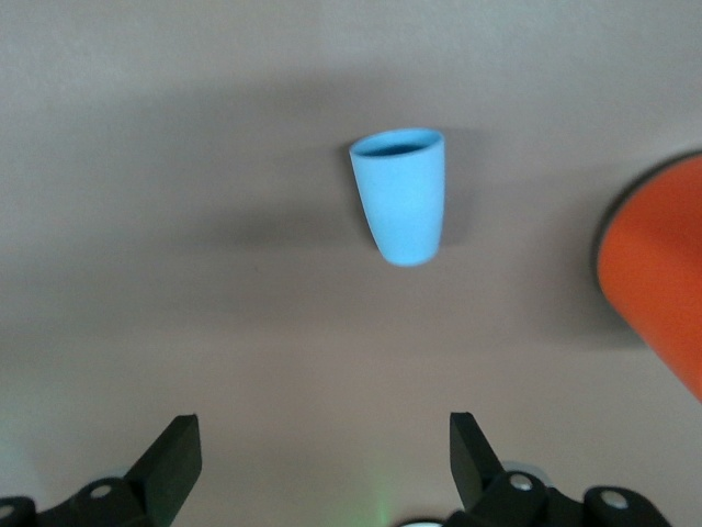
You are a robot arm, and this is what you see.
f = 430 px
What distance separates the spot at (256, 124) from the camera in inches? Round it. Reply in plain English.
Answer:
From the viewpoint of this photo, the spot at (256, 124) is 15 inches away.
Is it the spot at (161, 471) or the spot at (188, 438) that's closer to the camera? Reply in plain English.
Answer:
Of the spot at (161, 471) and the spot at (188, 438), the lower depth value goes to the spot at (161, 471).
The spot at (169, 417) — depth in inches? Round it. Reply in plain English.
Answer:
The spot at (169, 417) has a depth from the camera of 23 inches.
The spot at (680, 343) closer than the spot at (523, 142)? Write 1 for yes and 0 for no.
Answer:
1
Say the depth of the spot at (270, 288). I need it in inches. Round it. Reply in plain English.
Answer:
Looking through the camera, the spot at (270, 288) is about 19 inches away.
Any idea how far the spot at (523, 142) is from the spot at (680, 343) in inches? Round it. Reply in plain English.
Answer:
The spot at (523, 142) and the spot at (680, 343) are 8 inches apart.
I want to know how far the spot at (161, 471) is from the spot at (169, 417). I need it in inches. Round it. Reply in plain English.
Answer:
The spot at (161, 471) and the spot at (169, 417) are 21 inches apart.
